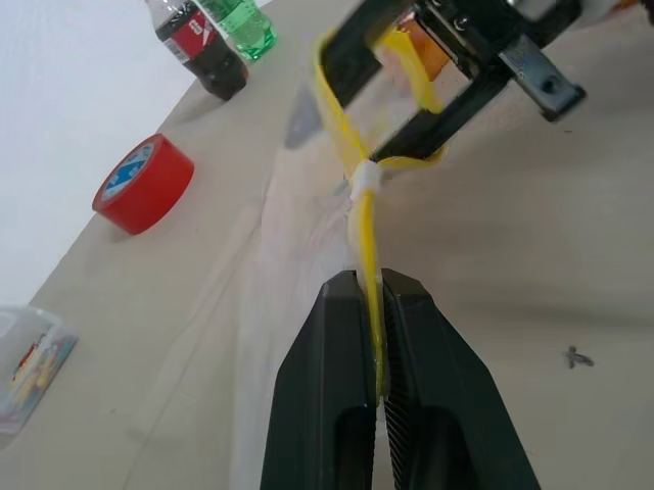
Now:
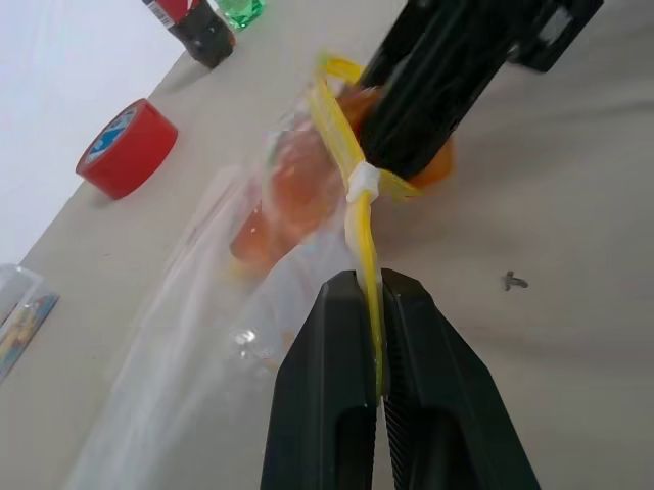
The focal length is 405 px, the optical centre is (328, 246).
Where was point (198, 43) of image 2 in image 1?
[213, 77]
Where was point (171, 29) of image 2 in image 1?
[186, 64]
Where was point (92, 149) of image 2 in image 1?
[108, 184]
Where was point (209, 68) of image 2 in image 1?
[223, 101]
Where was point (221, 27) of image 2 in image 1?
[235, 60]
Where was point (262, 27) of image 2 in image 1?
[273, 58]
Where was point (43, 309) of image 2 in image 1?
[62, 352]
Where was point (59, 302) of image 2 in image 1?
[78, 345]
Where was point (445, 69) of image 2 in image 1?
moved
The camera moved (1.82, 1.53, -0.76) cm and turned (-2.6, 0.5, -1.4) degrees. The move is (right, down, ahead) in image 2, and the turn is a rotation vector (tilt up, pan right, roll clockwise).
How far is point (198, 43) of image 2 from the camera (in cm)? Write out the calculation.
In image 1: (213, 77)
Lens distortion: small
Corrected for the turn = (213, 77) rotated by (2.6, -0.5, 1.4) degrees = (211, 52)
Parallax in x = 211 - 198 = 13 px
Pixels from centre = 211 - 328 = -117 px
Depth = (focal length * move right - pixels from centre * move ahead) / parallax = (405 * 1.82 - (-117) * (-0.76)) / 13 = (737.1 - 88.92) / 13 = 648.18 / 13 = 49.9 cm
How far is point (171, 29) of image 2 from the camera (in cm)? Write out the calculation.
In image 1: (186, 64)
Lens distortion: small
Corrected for the turn = (186, 64) rotated by (2.6, -0.5, 1.4) degrees = (184, 37)
Parallax in x = 184 - 171 = 13 px
Pixels from centre = 184 - 328 = -144 px
Depth = (focal length * move right - pixels from centre * move ahead) / parallax = (405 * 1.82 - (-144) * (-0.76)) / 13 = (737.1 - 109.44) / 13 = 627.66 / 13 = 48.3 cm
